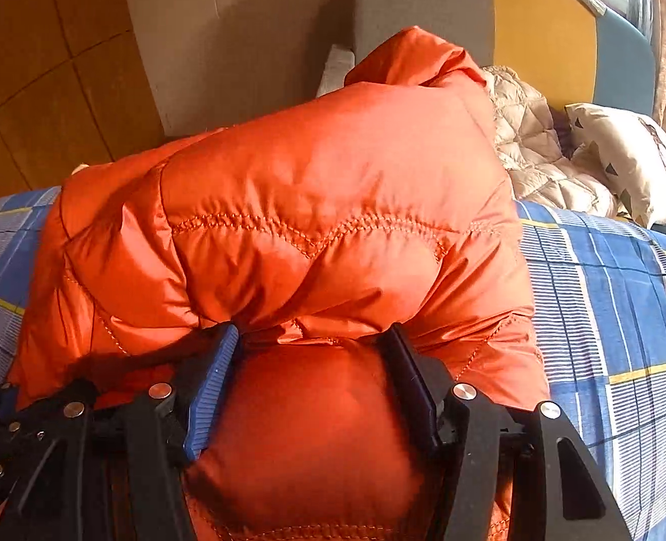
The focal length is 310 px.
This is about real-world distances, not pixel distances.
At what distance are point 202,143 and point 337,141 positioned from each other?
1.85 inches

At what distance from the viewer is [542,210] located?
10.26 inches

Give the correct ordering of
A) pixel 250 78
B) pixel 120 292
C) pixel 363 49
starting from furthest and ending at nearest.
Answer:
pixel 250 78
pixel 363 49
pixel 120 292

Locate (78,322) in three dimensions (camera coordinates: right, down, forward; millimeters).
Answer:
(-93, 21, 85)

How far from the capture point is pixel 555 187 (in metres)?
0.42

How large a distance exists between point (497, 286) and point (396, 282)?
0.05 metres

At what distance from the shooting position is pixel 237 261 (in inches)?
3.62

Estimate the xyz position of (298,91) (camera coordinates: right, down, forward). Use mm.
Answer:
(-121, -685, 1050)

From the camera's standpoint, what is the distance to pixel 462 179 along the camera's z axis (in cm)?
10.4

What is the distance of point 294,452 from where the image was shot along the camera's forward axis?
68mm

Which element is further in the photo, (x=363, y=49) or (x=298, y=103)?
(x=298, y=103)

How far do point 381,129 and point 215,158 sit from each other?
0.06 m

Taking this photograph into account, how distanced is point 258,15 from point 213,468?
1.24 m

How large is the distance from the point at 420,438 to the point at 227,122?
1.41 metres

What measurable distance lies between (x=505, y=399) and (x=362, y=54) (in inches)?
31.66

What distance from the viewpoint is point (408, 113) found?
9.9 centimetres

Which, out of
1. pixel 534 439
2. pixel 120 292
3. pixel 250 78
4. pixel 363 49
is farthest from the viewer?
pixel 250 78

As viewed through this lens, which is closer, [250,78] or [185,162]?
[185,162]

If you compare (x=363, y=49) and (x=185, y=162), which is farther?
(x=363, y=49)

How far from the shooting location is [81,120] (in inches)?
28.98

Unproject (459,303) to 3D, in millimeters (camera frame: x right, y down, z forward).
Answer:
(47, 12, 109)

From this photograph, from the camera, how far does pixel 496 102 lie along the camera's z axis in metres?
0.52

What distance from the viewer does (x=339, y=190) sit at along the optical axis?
0.09m
